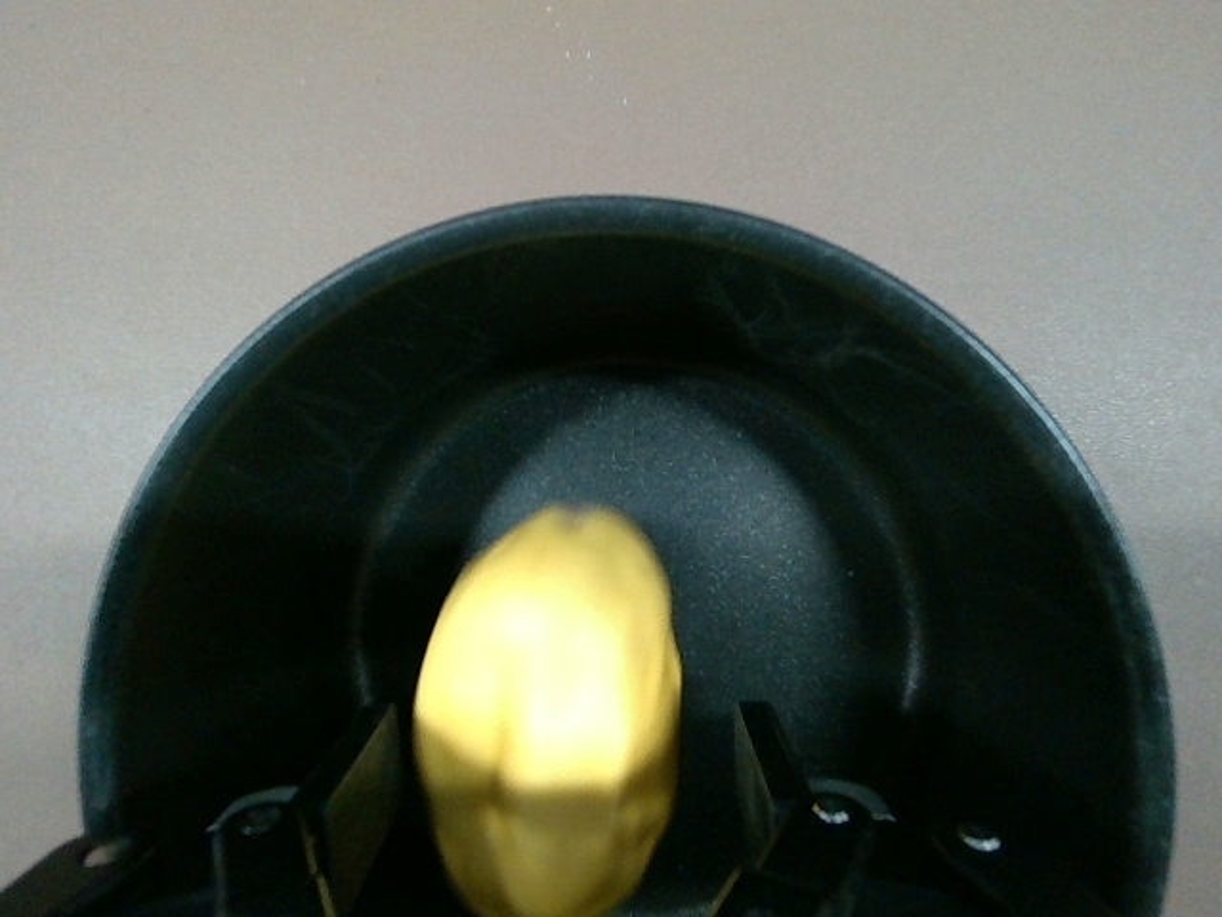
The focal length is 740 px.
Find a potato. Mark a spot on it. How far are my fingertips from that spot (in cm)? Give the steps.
Where the fingertips would meet: at (567, 730), depth ~ 16.4 cm
Potato: at (550, 709), depth ~ 13.9 cm
Ahead = object depth - fingertip depth = 13.9 - 16.4 = -2.5 cm
Right of the fingertips ~ -0.1 cm
Down from the fingertips ~ -1.3 cm
Distance = sqrt(ahead**2 + right**2 + down**2) = sqrt((-2.5)**2 + (-0.1)**2 + (-1.3)**2) = 2.8 cm
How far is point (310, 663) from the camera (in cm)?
18.1
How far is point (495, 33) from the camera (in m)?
0.211
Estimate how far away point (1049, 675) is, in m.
0.133
